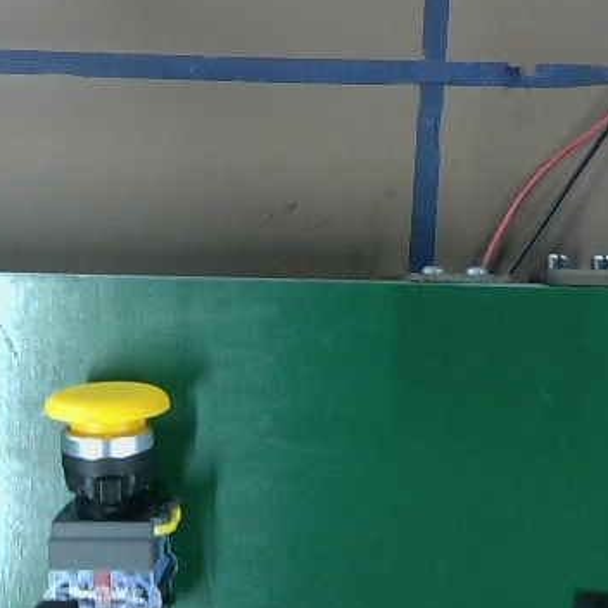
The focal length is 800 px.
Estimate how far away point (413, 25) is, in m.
0.332
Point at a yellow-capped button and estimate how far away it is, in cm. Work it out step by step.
Position in the image: (99, 410)
Edge pixels: (45, 410), (166, 410)
Span in the image = 166 - 45 = 121 px
Actual span ≈ 3.8 cm
Depth = focal length × actual span / span in the image = 800 × 3.8 / 121 = 25.1 cm
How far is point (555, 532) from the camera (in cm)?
26.8
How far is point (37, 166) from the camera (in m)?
0.343
